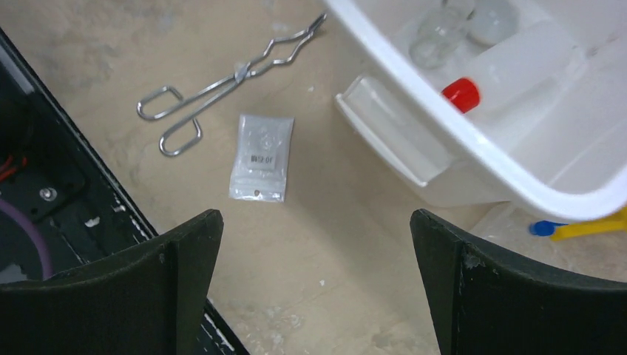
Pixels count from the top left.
If a gradient fades the image to black at its bottom edge, which of the red-capped squeeze bottle located at (x=503, y=74) or the dish packet located at (x=260, y=157) would be dimmed more?
Answer:
the dish packet
Which side of the red-capped squeeze bottle located at (x=503, y=74) do I nudge, right or left, so it ends up farther from the middle of the image?
Answer:
left
If the camera image were flipped horizontally, on which side of the dish packet located at (x=260, y=157) would the red-capped squeeze bottle located at (x=503, y=74) appear, left or right?
Answer:
left
